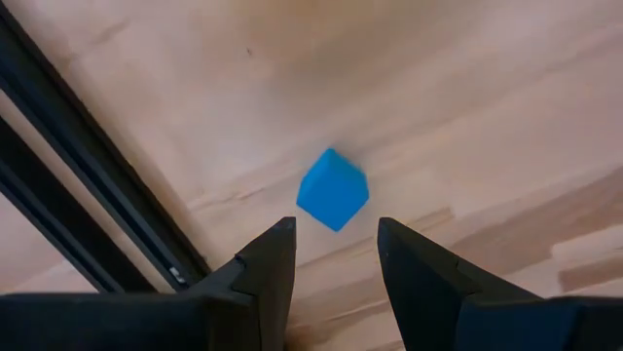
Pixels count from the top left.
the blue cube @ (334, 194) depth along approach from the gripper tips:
2.3 inches
